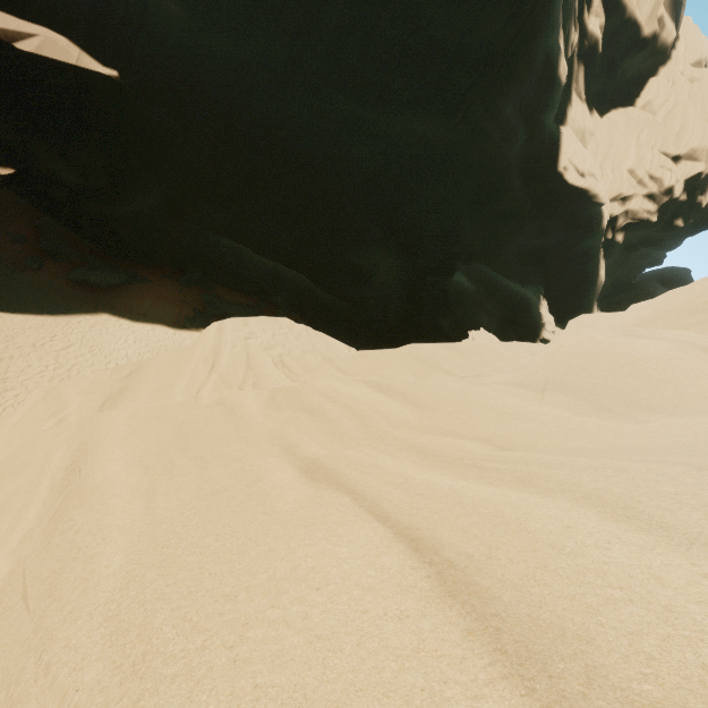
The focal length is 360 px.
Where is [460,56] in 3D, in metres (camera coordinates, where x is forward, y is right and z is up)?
(25.36, 7.51, 20.99)

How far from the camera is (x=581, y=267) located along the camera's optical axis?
4589cm

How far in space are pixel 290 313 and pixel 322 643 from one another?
105 ft

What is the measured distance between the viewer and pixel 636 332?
16.8 ft

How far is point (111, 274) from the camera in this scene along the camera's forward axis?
26494mm

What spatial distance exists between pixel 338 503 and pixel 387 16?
30.7 m

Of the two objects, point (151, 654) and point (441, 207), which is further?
point (441, 207)

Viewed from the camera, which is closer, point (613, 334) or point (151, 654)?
point (151, 654)

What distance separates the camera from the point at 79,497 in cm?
298

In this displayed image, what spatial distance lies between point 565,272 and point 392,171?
28.8 metres

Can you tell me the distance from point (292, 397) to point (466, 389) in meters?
2.43

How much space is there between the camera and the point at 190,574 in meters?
1.69

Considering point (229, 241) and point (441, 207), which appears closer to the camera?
point (229, 241)

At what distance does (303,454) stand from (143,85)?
26689mm

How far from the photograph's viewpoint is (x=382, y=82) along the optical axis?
24.5 meters

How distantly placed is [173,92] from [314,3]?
946 cm

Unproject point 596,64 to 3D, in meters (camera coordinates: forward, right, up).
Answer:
(43.11, 29.13, 34.84)

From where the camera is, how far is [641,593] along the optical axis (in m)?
1.12

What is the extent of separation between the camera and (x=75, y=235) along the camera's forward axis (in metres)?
27.1

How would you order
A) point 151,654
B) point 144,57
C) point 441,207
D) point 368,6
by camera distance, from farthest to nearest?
point 441,207 → point 368,6 → point 144,57 → point 151,654

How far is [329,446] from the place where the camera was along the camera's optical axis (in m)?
3.73

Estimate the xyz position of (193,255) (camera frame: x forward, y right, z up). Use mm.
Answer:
(28599, -12645, 7768)

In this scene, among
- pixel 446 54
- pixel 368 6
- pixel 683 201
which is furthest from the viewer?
pixel 683 201
